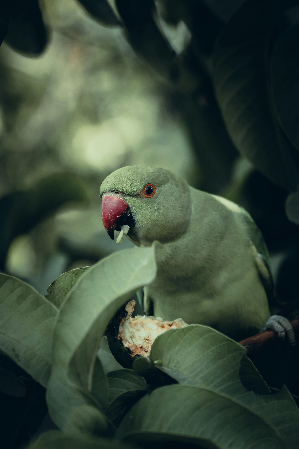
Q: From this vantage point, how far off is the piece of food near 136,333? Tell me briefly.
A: 10 inches or so.
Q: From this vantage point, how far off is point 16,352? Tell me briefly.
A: 8 inches or so.
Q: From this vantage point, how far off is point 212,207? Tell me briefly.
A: 13 inches or so.
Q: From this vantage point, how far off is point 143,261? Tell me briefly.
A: 7 inches or so.
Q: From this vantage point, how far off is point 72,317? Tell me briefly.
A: 7 inches or so.
